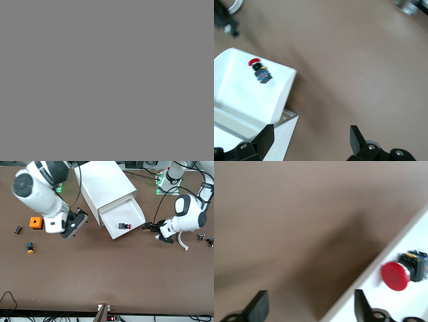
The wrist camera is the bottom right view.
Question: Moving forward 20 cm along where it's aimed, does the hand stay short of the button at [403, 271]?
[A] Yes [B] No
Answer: B

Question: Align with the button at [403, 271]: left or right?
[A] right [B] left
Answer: A

